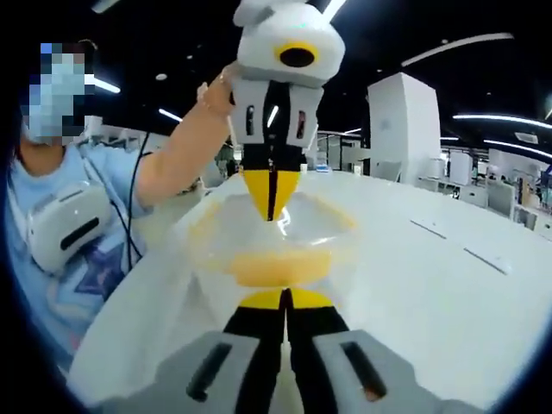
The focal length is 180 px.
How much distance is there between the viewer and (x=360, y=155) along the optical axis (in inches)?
147.80

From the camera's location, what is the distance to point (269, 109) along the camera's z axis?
0.474 ft

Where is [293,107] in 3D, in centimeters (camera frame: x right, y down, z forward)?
(0.6, -8.9, 14.1)

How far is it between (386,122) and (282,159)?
3.477 metres

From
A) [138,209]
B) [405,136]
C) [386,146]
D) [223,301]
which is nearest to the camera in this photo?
[223,301]

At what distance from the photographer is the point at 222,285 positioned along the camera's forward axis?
18.3 centimetres

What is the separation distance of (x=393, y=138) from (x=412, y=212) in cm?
289.0

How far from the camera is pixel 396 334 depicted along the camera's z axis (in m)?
0.106

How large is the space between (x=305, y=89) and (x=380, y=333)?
224mm

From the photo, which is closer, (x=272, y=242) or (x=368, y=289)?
(x=368, y=289)

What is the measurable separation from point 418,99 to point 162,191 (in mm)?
3643

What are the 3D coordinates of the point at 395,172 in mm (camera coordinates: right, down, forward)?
(1064, -358, 1521)

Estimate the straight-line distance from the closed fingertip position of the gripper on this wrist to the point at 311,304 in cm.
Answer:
3.8

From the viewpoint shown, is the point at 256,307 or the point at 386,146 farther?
the point at 386,146

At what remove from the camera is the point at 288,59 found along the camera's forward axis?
9.5 cm

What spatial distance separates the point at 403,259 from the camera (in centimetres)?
22.3

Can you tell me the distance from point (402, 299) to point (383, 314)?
3.4 cm

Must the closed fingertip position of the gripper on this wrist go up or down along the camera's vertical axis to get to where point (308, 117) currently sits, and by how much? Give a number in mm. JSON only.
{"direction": "up", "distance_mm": 137}

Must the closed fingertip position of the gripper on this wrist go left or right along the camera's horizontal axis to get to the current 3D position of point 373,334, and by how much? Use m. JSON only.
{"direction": "right", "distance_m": 0.062}

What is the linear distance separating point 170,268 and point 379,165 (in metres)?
2.182

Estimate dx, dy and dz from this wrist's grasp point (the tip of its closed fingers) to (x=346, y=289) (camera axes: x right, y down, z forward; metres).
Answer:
(0.054, 0.032, 0.049)

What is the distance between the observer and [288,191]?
0.519 feet

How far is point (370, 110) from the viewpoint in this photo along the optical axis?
306.9 cm

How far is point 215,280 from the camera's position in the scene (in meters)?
0.191

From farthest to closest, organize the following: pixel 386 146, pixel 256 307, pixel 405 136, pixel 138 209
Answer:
pixel 386 146 > pixel 405 136 > pixel 138 209 > pixel 256 307

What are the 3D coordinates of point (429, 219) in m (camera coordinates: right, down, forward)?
(0.387, 0.027, 0.377)

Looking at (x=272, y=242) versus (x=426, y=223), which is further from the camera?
(x=426, y=223)
